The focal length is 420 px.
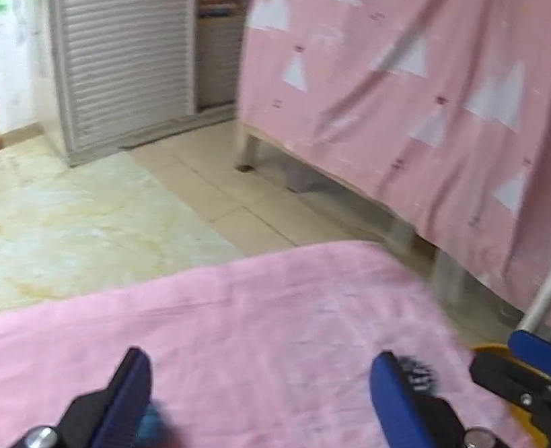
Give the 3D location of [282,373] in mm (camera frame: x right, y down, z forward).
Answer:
(6, 109, 289)

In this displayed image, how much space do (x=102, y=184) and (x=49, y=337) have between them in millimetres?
1713

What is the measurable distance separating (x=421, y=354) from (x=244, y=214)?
1.48m

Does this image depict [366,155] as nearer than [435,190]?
No

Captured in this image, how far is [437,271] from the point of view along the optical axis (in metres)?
1.34

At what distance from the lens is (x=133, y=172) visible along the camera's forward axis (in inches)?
77.12

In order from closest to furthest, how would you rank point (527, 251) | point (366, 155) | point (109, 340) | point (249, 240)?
point (109, 340), point (527, 251), point (366, 155), point (249, 240)

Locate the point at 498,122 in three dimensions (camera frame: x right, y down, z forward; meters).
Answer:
(0.688, -0.324, 1.130)

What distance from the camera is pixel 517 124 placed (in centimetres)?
107.6

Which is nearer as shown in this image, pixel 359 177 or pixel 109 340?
pixel 109 340

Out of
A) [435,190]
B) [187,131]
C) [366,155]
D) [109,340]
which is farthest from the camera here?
[187,131]

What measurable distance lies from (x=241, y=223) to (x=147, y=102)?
0.95 metres

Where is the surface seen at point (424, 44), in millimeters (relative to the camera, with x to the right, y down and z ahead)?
(496, -604, 1235)

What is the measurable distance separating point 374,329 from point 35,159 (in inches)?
88.41

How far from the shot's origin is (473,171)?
1203mm

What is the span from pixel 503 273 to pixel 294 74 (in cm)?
107.1

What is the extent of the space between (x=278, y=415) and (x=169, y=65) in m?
2.15

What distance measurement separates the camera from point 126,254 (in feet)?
4.87

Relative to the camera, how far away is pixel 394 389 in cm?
10.0

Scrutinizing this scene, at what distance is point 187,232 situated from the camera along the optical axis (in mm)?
1627

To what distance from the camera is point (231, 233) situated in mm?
1646

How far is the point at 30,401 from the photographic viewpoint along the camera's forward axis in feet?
0.78

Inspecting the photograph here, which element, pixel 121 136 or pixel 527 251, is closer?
pixel 527 251
